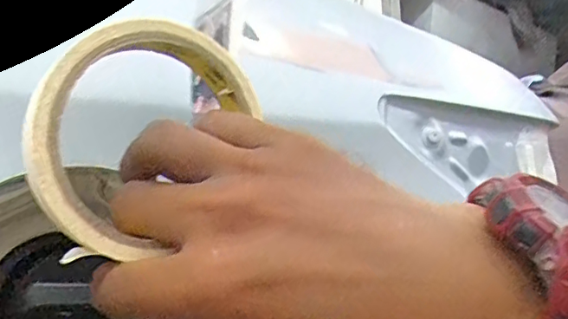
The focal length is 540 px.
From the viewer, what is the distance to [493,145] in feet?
1.814

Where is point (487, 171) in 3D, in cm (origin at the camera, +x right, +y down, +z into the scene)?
(20.3, 1.2, 54.0)

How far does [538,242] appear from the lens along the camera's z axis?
18.5cm

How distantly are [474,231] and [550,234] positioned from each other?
0.084 ft

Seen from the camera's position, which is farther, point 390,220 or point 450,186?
point 450,186

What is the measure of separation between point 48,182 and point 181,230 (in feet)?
0.158

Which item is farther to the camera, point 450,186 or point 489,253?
point 450,186

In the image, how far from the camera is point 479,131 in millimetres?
532

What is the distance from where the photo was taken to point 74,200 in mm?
192

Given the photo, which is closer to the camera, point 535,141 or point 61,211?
point 61,211

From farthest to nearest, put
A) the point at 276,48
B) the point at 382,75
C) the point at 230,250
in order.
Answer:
1. the point at 382,75
2. the point at 276,48
3. the point at 230,250

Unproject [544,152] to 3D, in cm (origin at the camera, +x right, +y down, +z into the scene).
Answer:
(29.8, -0.7, 62.0)

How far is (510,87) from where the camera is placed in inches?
27.48

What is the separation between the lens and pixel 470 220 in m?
0.202

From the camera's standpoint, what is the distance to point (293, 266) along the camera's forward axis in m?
0.176

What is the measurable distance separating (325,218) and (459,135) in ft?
1.172

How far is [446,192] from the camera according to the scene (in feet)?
1.524

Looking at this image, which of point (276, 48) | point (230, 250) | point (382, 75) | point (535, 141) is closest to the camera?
point (230, 250)

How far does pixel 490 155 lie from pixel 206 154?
41.4cm

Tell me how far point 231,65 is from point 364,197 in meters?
0.078

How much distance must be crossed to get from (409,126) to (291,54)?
0.130 meters

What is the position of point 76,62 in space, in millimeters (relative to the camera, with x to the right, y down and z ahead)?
(-74, -34, 192)

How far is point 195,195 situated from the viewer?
0.195 metres
